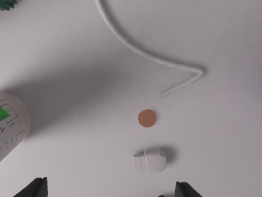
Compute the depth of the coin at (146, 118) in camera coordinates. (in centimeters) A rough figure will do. 21 centimeters
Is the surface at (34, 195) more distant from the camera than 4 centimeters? yes
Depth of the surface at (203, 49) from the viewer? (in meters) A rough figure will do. 0.20 meters
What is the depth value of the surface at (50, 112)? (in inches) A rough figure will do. 8 inches
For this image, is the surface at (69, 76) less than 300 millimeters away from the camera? yes
